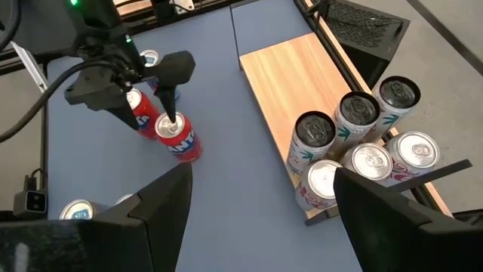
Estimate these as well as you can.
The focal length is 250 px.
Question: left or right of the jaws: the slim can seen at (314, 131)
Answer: right

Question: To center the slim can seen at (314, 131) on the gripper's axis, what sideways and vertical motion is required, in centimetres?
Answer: 8.5 to the right; 5.3 down

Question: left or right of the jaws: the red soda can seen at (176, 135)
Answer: left

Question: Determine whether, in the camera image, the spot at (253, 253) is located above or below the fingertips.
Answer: Below.

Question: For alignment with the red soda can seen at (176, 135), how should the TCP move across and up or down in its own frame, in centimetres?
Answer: 12.8 to the left; 9.2 down

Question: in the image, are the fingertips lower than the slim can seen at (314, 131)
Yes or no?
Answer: Yes.

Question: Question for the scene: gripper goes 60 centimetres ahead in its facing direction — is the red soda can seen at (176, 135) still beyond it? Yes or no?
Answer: No.

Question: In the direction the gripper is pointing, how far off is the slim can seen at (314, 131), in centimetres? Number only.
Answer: 21.9

